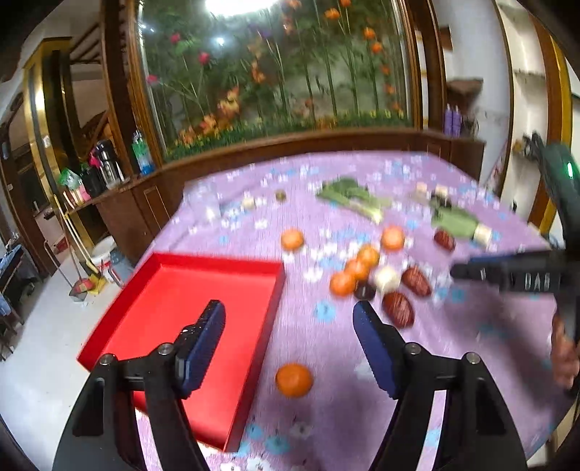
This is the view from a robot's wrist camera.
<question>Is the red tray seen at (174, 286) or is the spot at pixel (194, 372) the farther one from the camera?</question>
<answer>the red tray seen at (174, 286)</answer>
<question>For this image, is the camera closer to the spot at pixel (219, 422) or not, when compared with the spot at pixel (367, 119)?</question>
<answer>yes</answer>
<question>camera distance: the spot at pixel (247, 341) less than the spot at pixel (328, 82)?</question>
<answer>yes</answer>
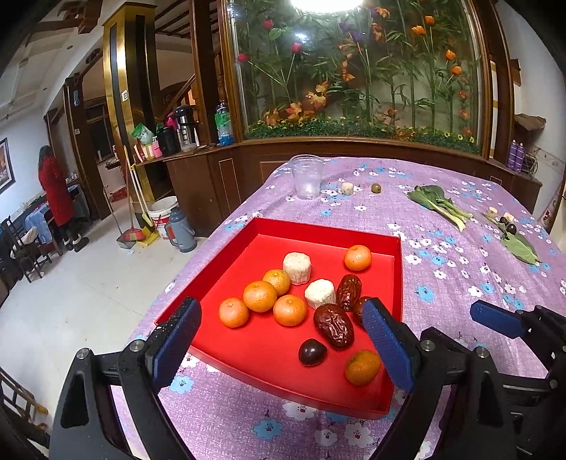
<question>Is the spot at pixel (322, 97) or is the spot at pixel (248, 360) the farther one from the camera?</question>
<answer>the spot at pixel (322, 97)</answer>
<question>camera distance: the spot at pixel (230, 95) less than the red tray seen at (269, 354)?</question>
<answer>no</answer>
